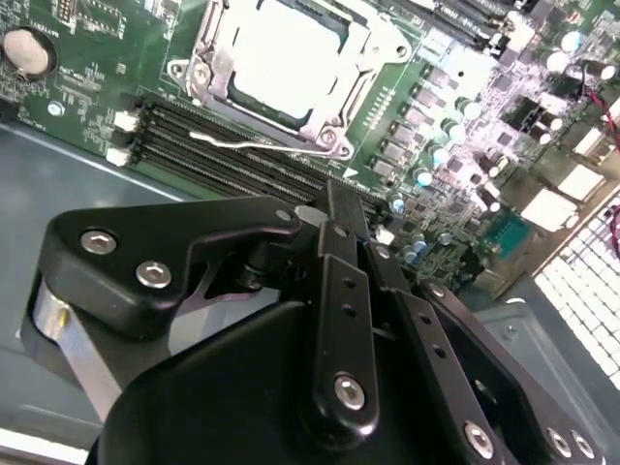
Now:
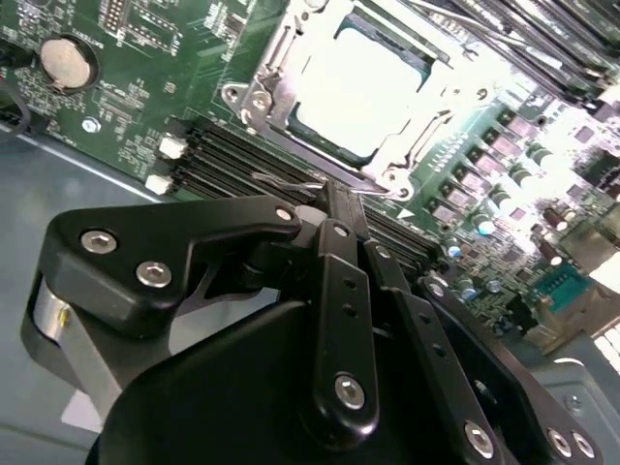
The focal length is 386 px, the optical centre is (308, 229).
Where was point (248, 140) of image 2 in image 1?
[197, 113]
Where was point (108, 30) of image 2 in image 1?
[61, 19]
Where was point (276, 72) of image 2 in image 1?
[211, 45]
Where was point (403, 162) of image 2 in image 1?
[338, 121]
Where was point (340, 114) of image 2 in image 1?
[273, 80]
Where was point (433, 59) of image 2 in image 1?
[349, 21]
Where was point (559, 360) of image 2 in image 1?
[506, 302]
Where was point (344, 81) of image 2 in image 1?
[271, 48]
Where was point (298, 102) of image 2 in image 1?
[234, 71]
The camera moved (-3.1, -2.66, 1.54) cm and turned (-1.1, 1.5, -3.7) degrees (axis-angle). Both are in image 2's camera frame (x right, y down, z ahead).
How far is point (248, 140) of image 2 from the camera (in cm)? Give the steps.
Match in image 1: (197, 113)
Lens distortion: small
Corrected for the turn = (197, 113) rotated by (1.1, -1.5, 3.7) degrees = (193, 97)
Disparity in x = 193 - 248 = -55 px
Pixels from centre = 193 - 308 = -115 px
Depth = (focal length × move right - pixels from centre × move ahead) / disparity = (386 × (-3.1) - (-115) × 1.54) / (-55) = (-1196.6 - (-177.1)) / (-55) = -1019.5 / (-55) = 18.5 cm
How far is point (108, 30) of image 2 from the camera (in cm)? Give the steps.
Match in image 1: (61, 19)
Lens distortion: small
Corrected for the turn = (61, 19) rotated by (1.1, -1.5, 3.7) degrees = (58, -11)
Disparity in x = 58 - 108 = -50 px
Pixels from centre = 58 - 308 = -250 px
Depth = (focal length × move right - pixels from centre × move ahead) / disparity = (386 × (-3.1) - (-250) × 1.54) / (-50) = (-1196.6 - (-385)) / (-50) = -811.6 / (-50) = 16.2 cm
